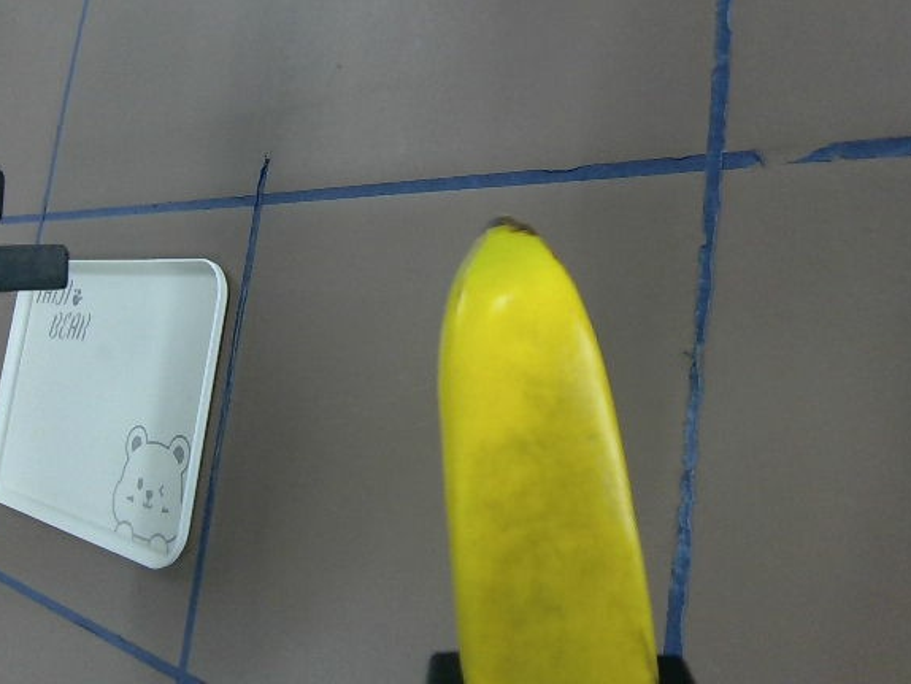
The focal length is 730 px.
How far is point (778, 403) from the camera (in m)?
0.374
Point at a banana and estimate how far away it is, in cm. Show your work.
Position in the image: (549, 584)
Endpoints: (444, 464), (621, 447)
Apparent span = √((621 - 444)² + (464 - 447)²) = 178 px
True span ≈ 3.4 cm
Distance = focal length · true span / apparent span = 730 · 3.4 / 178 = 13.9 cm
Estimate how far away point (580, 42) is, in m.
0.480
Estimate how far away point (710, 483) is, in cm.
38.6
